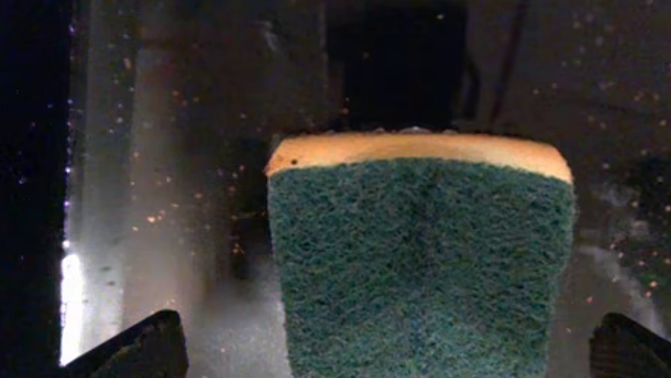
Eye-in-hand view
depth of the spot at pixel <384, 52> (cm):
10.2
the spot at pixel <163, 53> observed depth (cm):
10.6
the spot at pixel <67, 103> vs the spot at pixel <447, 181> closest:
spot at pixel <447, 181>
the spot at pixel <304, 208> depth estimate (cm):
8.3
estimated depth of the spot at pixel <600, 363> (cm):
8.9
the spot at pixel <264, 315> depth value (cm):
12.1
measured distance the spot at pixel <600, 363> to the spot at pixel <264, 315> (cm):
7.4
